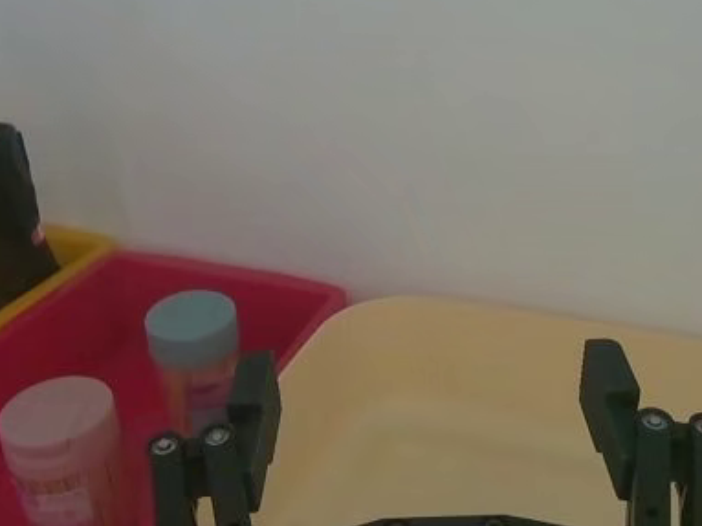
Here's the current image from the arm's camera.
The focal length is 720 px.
**Question:** What's the z-distance of the surface at (497, 411) from the camera? Use cm.
**Answer:** 42.7 cm

**Question:** camera to the surface at (349, 182) distance pls
Use cm.
**Answer:** 44.5 cm

**Question:** depth from camera for the surface at (519, 470)
Use cm.
**Answer:** 40.1 cm

**Question:** how much behind the surface at (151, 332) is the surface at (22, 8)
Use cm.
**Answer:** 7.2 cm

**Question:** distance from camera to the surface at (257, 121)? Use cm.
**Answer:** 44.8 cm

**Question:** At what distance from the camera does the surface at (592, 226) appear? Use cm.
**Answer:** 38.7 cm

